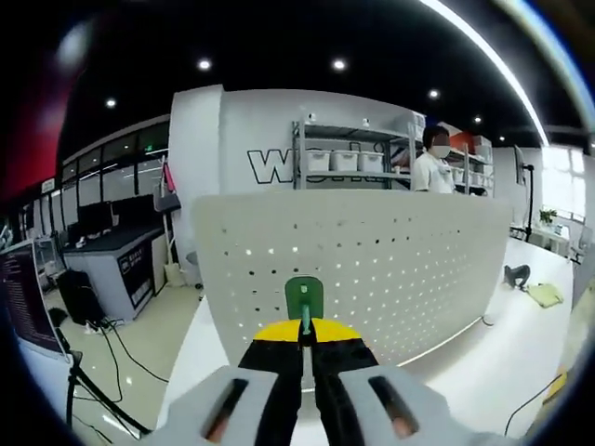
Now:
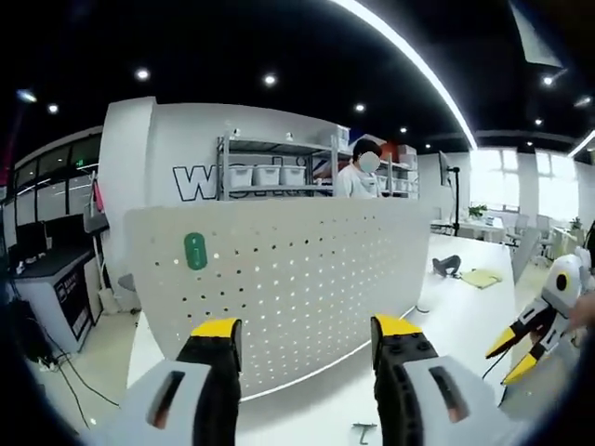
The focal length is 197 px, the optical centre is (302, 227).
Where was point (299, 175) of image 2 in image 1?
[377, 161]
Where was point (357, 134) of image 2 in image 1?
[433, 121]
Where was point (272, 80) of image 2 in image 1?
[342, 65]
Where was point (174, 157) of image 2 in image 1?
[248, 141]
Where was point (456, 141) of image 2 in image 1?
[529, 135]
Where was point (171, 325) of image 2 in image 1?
[235, 316]
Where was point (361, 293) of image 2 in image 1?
[436, 298]
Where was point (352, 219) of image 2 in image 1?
[440, 218]
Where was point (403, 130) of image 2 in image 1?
[477, 120]
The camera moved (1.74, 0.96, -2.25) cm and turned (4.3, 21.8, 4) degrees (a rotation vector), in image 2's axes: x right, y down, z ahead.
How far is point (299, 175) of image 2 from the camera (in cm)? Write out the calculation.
In image 1: (377, 161)
Lens distortion: too large to triangulate
Depth by eye ≈ 238.9 cm
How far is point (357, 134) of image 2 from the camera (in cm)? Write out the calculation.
In image 1: (433, 121)
Lens distortion: too large to triangulate
Depth by eye ≈ 382.5 cm
